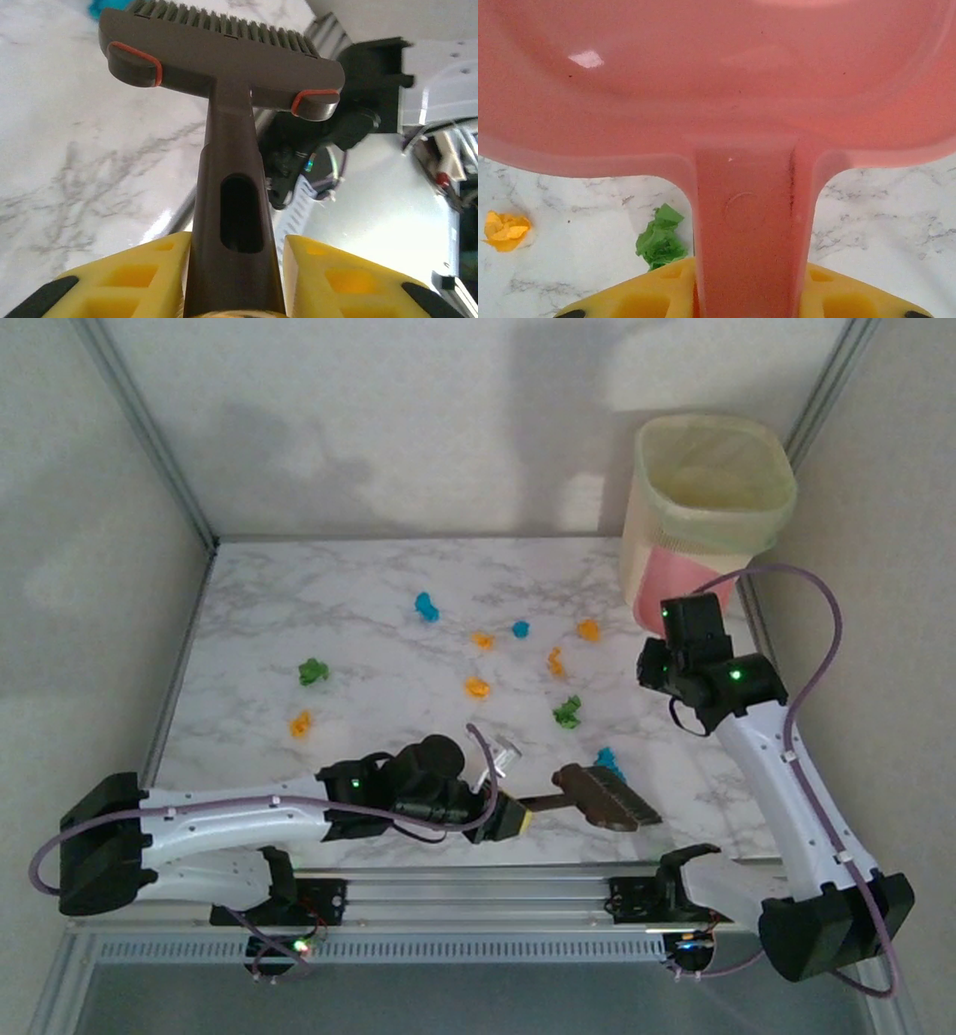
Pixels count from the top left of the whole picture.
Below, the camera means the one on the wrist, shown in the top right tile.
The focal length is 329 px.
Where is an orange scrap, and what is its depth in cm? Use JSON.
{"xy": [505, 229], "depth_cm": 33.2}
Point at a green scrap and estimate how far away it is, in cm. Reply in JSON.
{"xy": [659, 238], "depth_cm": 29.6}
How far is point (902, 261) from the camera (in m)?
0.286
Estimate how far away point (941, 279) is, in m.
0.278
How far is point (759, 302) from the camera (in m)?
0.071
